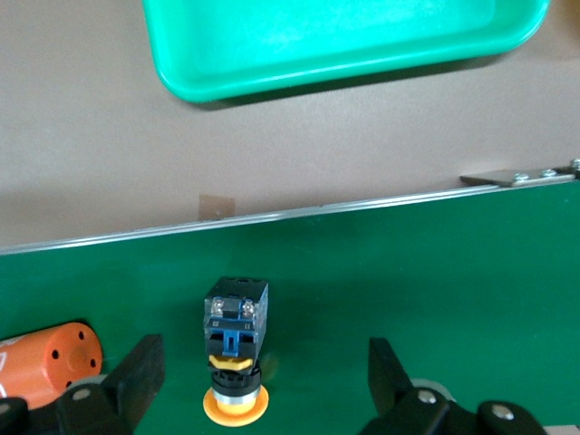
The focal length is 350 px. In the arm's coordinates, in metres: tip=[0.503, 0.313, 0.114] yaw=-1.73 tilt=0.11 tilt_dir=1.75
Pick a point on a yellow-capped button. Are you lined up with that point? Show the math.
Yellow-capped button: pixel (235, 348)
Where the gripper would land: (282, 305)
Offset right in the image ~ -0.019 m
Offset up in the image ~ -0.007 m
Image right, in the arm's axes = (cos(yaw), sin(yaw)) = (cos(-1.73), sin(-1.73)) = (-0.159, -0.987)
Image up, in the arm's axes = (-sin(yaw), cos(yaw)) = (0.987, -0.159)
Move = offset right * image right + offset up * image up = -0.019 * (-0.159, -0.987) + (-0.007) * (0.987, -0.159) = (-0.004, 0.020) m
Goal = tip + move = (0.503, 0.313) + (-0.004, 0.020) = (0.499, 0.333) m
Distance to move = sqrt((-0.004)**2 + 0.020**2) = 0.02040 m
Lined up (within 0.02 m)? 0.02040 >= 0.02, so no
